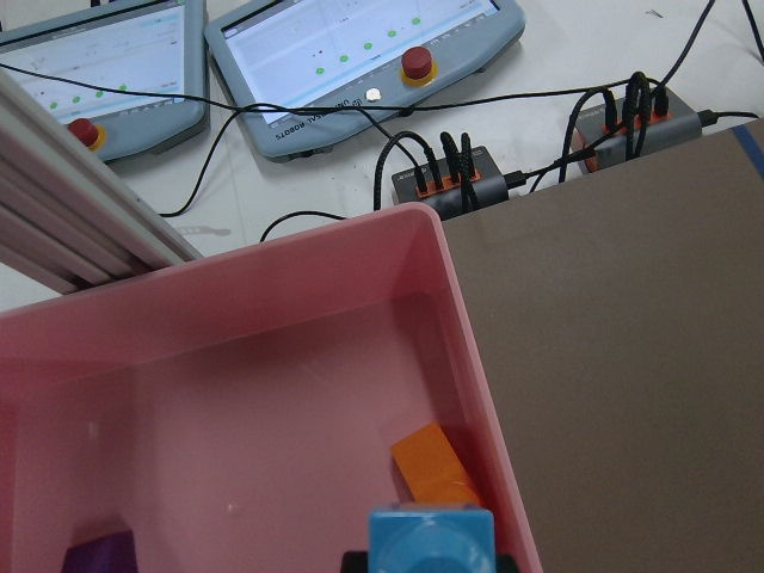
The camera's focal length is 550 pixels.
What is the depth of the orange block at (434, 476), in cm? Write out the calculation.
Actual span ≈ 3.0 cm
Endpoints: (411, 490), (460, 462)
Apparent span = √((460 - 411)² + (490 - 462)²) = 56 px
Depth = focal length · actual span / apparent span = 550 · 3.0 / 56 = 29.5 cm
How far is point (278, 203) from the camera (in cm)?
55.9
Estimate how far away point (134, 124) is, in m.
0.593
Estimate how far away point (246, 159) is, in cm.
58.8
